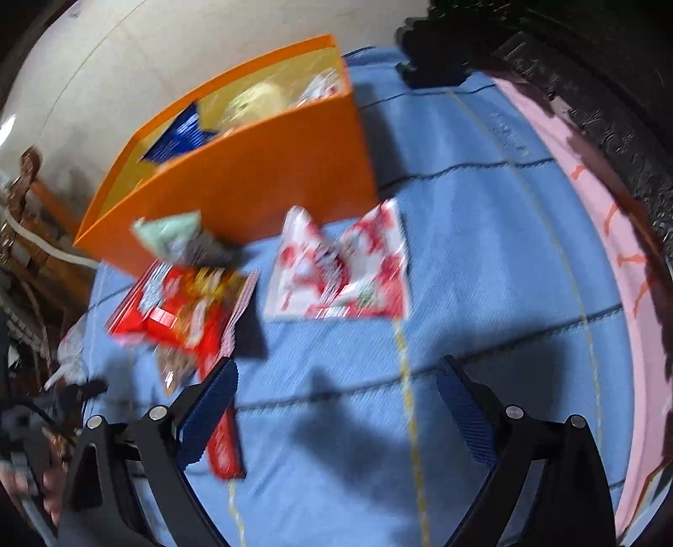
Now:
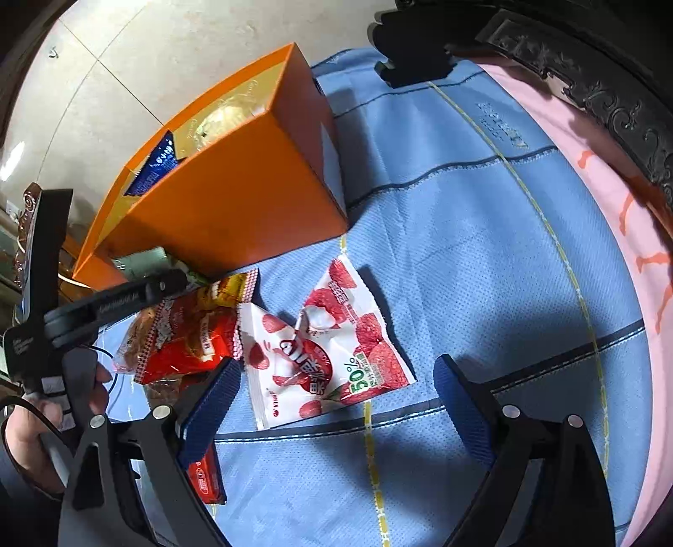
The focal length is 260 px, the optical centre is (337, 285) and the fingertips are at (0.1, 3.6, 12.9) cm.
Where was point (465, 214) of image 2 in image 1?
[480, 206]
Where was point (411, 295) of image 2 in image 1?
[438, 264]
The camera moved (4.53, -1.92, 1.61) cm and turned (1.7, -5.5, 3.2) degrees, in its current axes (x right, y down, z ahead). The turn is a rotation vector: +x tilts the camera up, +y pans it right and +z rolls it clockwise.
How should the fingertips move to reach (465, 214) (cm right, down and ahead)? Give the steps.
Match in image 1: (480, 206)
Lens distortion: too large to triangulate
Estimated depth ≈ 16.5 cm
Right of the camera ≈ 9.1 cm
Down from the camera ≈ -5.1 cm
Offset = (right, down, depth) - fingertips = (9.1, -5.1, 16.5) - (0.1, 3.6, 12.9) = (9.0, -8.7, 3.6) cm
Would the fingertips close on that exact spot? no
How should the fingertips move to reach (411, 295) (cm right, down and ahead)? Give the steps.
Match in image 1: (438, 264)
Lens distortion: too large to triangulate
Estimated depth ≈ 16.0 cm
Right of the camera = (x - centre x) × depth / focal length = (411 - 337) × 16.0 / 260 = 4.6 cm
Down from the camera = (y - centre y) × depth / focal length = (295 - 285) × 16.0 / 260 = 0.6 cm
Offset = (right, down, depth) - fingertips = (4.6, 0.6, 16.0) - (0.1, 3.6, 12.9) = (4.5, -3.0, 3.1) cm
Would the fingertips close on that exact spot? no
